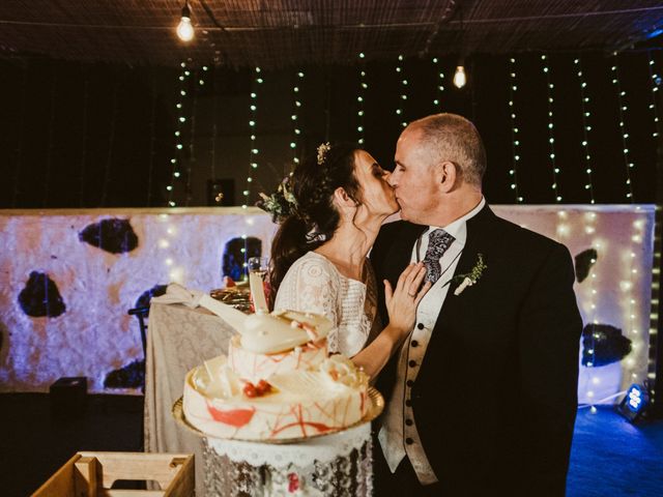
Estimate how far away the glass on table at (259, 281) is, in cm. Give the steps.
Endpoints: (257, 257), (260, 313)
Actual size ≈ 17.2 cm
Size in the image = √((260 − 257)² + (313 − 257)²) = 56 px
Focal length ≈ 490 px
Distance from the camera = focal length × actual size ÷ size in the image = 490 × 17.2 ÷ 56 = 150.5 cm
